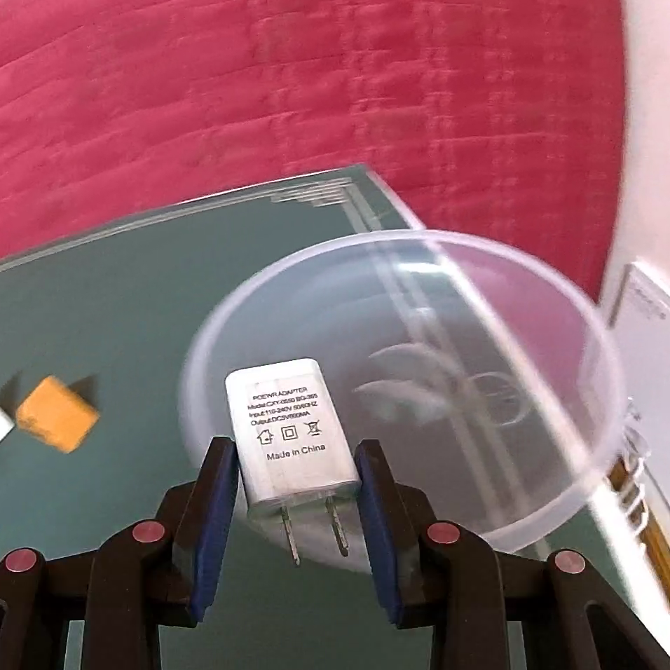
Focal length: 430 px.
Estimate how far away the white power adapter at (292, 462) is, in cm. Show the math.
Physical span ≈ 2.8 cm
Endpoints: (242, 472), (349, 451)
Span in pixels = √((349 - 242)² + (472 - 451)²) = 109 px
Depth = focal length × physical span / span in pixels = 430 × 2.8 / 109 = 11.0 cm
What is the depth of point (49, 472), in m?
0.217
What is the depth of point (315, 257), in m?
0.283
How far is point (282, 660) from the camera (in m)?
0.130
